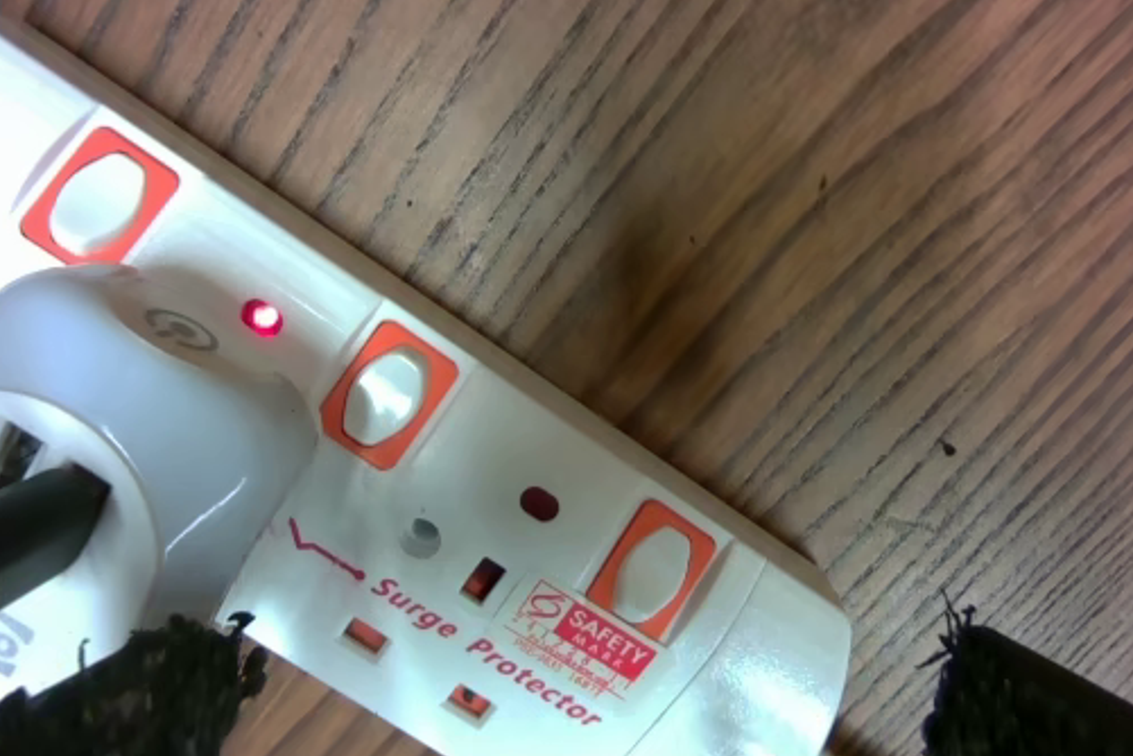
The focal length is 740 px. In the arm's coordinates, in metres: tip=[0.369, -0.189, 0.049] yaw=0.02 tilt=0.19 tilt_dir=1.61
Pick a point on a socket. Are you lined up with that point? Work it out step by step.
Socket: pixel (557, 585)
Spot straight below the gripper: (593, 555)
Gap right in the image ≈ -0.006 m
Gap up in the image ≈ -0.005 m
Image right, in the arm's axes = (cos(yaw), sin(yaw)) = (cos(0.02), sin(0.02)) = (1.000, 0.020)
Image up, in the arm's axes = (-sin(yaw), cos(yaw)) = (-0.020, 1.000)
Move = gap right × image right + gap up × image up = -0.006 × (1.000, 0.020) + (-0.005) × (-0.020, 1.000) = (-0.006, -0.005) m
Target = tip + move = (0.369, -0.189) + (-0.006, -0.005) = (0.363, -0.194) m
Length of the move = √((-0.006)² + (-0.005)²) = 0.008 m
Lined up (within 0.02 m)? 0.008 < 0.02, so yes
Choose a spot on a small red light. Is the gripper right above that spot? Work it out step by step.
Small red light: pixel (265, 322)
Spot straight below the gripper: (593, 555)
Gap right in the image ≈ -0.053 m
Gap up in the image ≈ 0.040 m
Image right, in the arm's axes = (cos(yaw), sin(yaw)) = (cos(0.02), sin(0.02)) = (1.000, 0.020)
Image up, in the arm's axes = (-sin(yaw), cos(yaw)) = (-0.020, 1.000)
Move = gap right × image right + gap up × image up = -0.053 × (1.000, 0.020) + 0.040 × (-0.020, 1.000) = (-0.054, 0.039) m
Target = tip + move = (0.369, -0.189) + (-0.054, 0.039) = (0.315, -0.150) m
Length of the move = √((-0.054)² + 0.039²) = 0.067 m
Lined up (within 0.02 m)? 0.067 ≥ 0.02, so no
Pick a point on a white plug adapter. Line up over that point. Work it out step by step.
White plug adapter: pixel (105, 471)
Spot straight below the gripper: (593, 555)
Gap right in the image ≈ -0.060 m
Gap up in the image ≈ 0.026 m
Image right, in the arm's axes = (cos(yaw), sin(yaw)) = (cos(0.02), sin(0.02)) = (1.000, 0.020)
Image up, in the arm's axes = (-sin(yaw), cos(yaw)) = (-0.020, 1.000)
Move = gap right × image right + gap up × image up = -0.060 × (1.000, 0.020) + 0.026 × (-0.020, 1.000) = (-0.061, 0.025) m
Target = tip + move = (0.369, -0.189) + (-0.061, 0.025) = (0.308, -0.164) m
Length of the move = √((-0.061)² + 0.025²) = 0.066 m
Lined up to begin with (within 0.02 m)? 0.066 ≥ 0.02, so no
